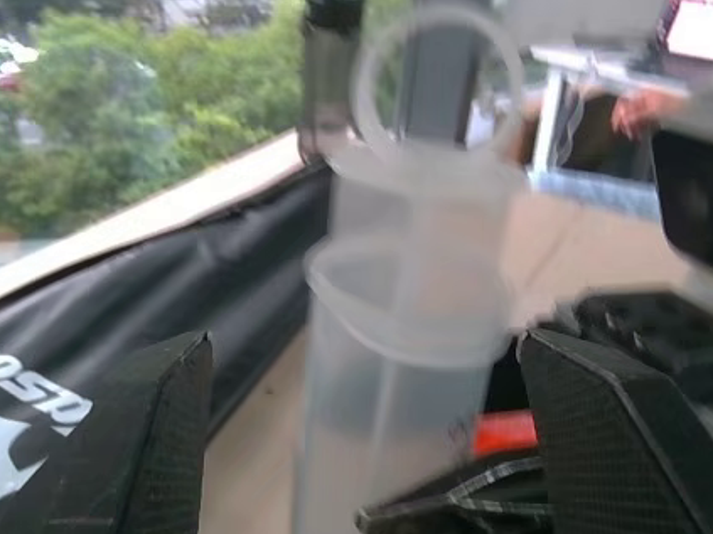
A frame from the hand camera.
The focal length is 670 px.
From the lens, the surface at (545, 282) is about 59 cm away.
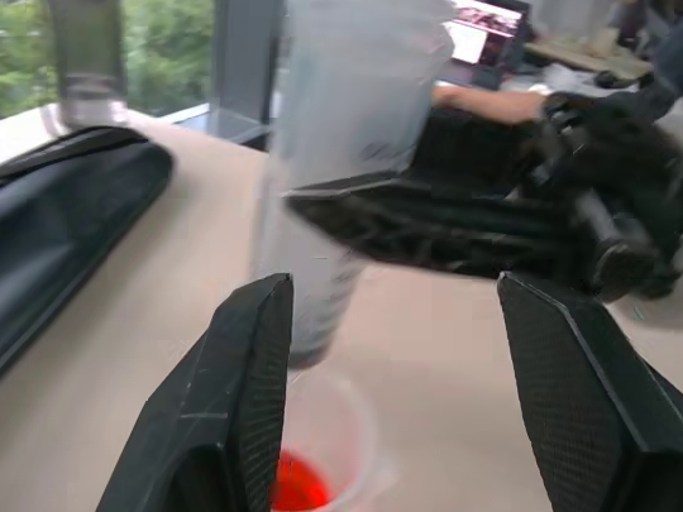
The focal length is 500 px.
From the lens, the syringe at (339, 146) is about 13 cm away.
